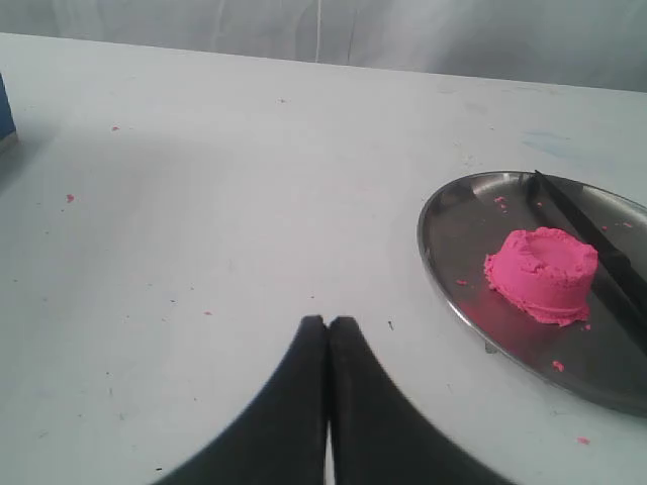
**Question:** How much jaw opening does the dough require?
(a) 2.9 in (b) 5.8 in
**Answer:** (a)

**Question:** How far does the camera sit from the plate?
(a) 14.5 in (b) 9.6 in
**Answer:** (a)

